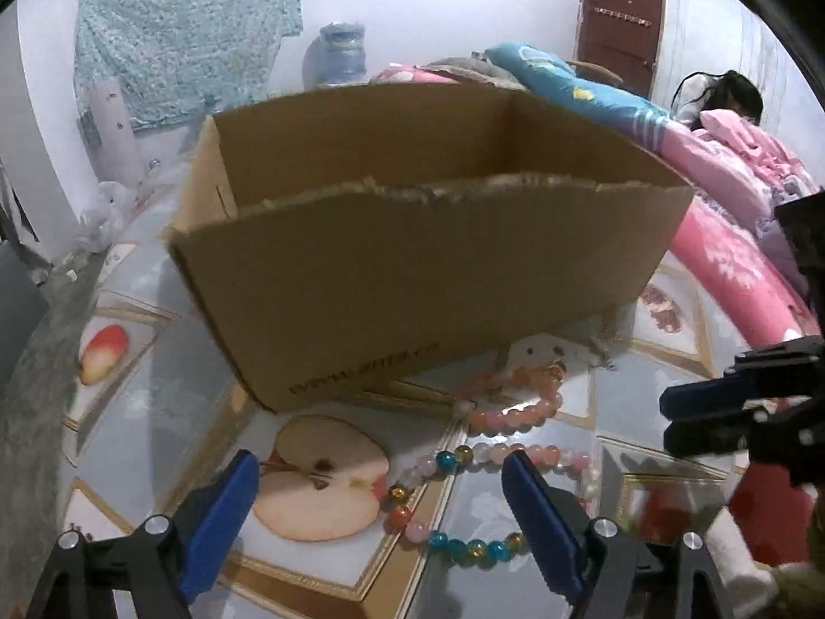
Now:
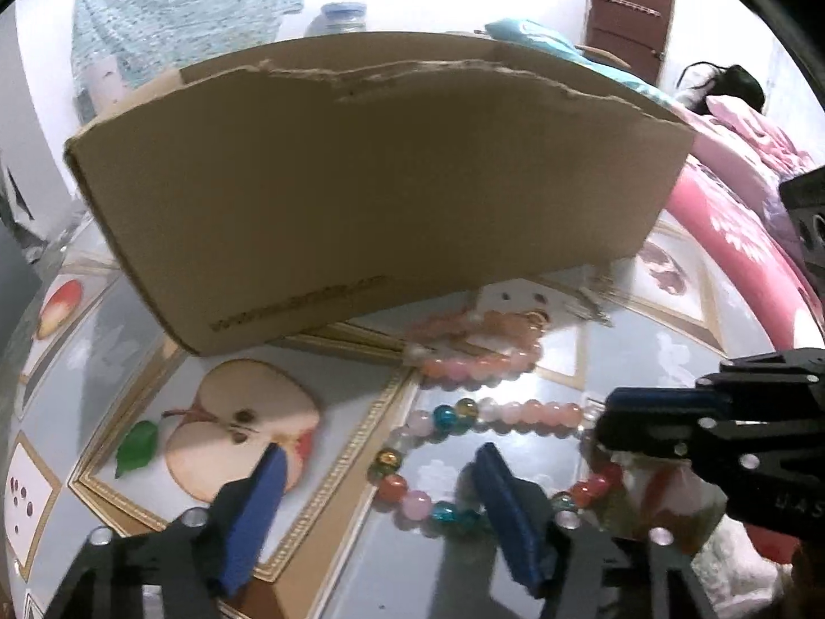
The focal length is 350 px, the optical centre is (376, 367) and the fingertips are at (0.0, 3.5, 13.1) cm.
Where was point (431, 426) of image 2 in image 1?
[478, 466]
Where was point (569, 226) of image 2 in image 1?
[587, 290]
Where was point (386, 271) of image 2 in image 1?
[437, 338]
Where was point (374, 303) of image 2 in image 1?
[423, 363]
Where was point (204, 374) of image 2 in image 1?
[278, 429]
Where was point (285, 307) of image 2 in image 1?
[355, 372]
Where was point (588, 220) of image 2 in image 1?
[603, 283]
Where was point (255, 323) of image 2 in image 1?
[326, 385]
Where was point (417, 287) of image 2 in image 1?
[462, 351]
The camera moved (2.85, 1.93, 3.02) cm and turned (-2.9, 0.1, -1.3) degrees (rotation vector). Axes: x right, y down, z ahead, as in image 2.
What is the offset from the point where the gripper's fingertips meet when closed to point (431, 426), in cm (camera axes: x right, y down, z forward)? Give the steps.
In image 1: (478, 466)
Lens distortion: too large to triangulate
Depth by eye ≈ 13.9 cm
Right of the camera = (x - centre x) × depth / focal length = (431 - 376) × 13.9 / 350 = 2.2 cm
Down from the camera = (y - centre y) × depth / focal length = (426 - 367) × 13.9 / 350 = 2.3 cm
Offset = (right, down, depth) - fingertips = (2.2, 2.3, 13.9) - (0.0, 3.5, 13.1) = (2.2, -1.2, 0.8) cm
If I closed now, would that point be between the fingertips? maybe
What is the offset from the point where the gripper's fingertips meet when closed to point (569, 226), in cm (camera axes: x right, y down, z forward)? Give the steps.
In image 1: (587, 290)
Lens distortion: too large to triangulate
Depth by eye ≈ 14.9 cm
Right of the camera ≈ 9.9 cm
Down from the camera ≈ -7.3 cm
Offset = (right, down, depth) - fingertips = (9.9, -7.3, 14.9) - (0.0, 3.5, 13.1) = (9.9, -10.8, 1.8) cm
If I closed now, would that point be between the fingertips? no
